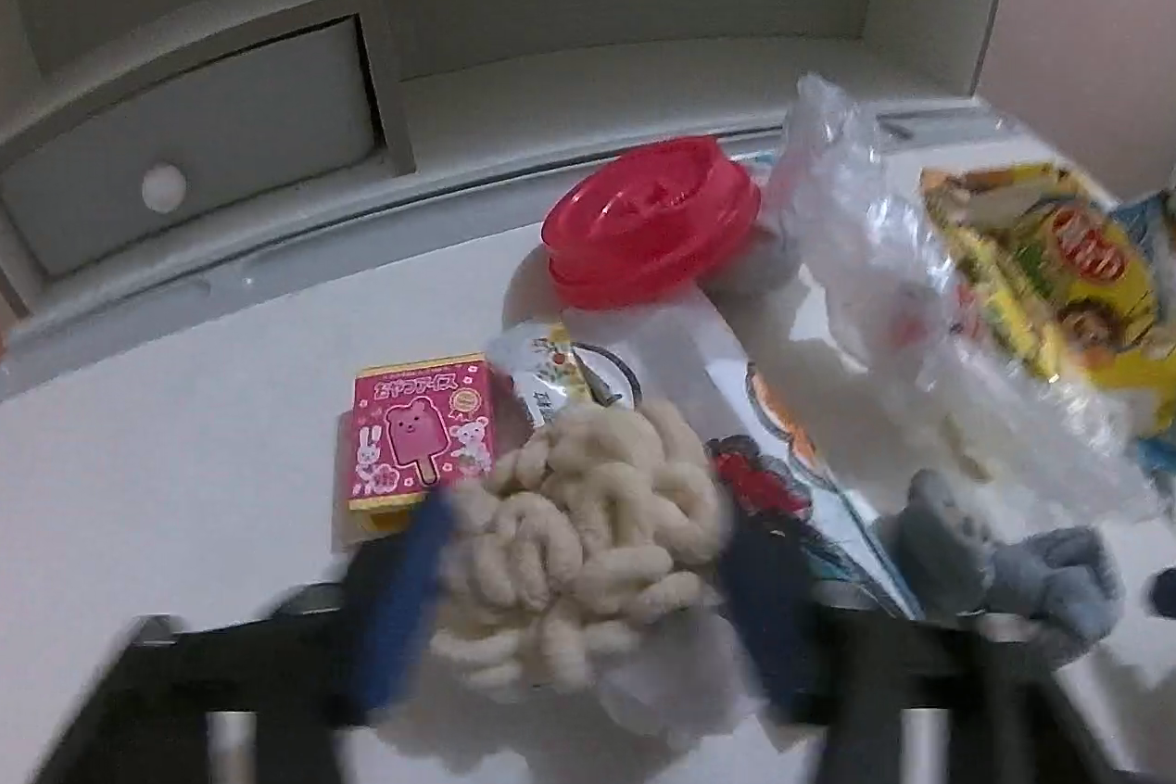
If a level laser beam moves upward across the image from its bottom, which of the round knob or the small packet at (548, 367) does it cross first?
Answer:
the small packet
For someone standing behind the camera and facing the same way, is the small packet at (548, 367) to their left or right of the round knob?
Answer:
right
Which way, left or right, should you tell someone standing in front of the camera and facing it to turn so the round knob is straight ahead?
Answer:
right
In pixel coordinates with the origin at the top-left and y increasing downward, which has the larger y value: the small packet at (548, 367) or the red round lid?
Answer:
the small packet
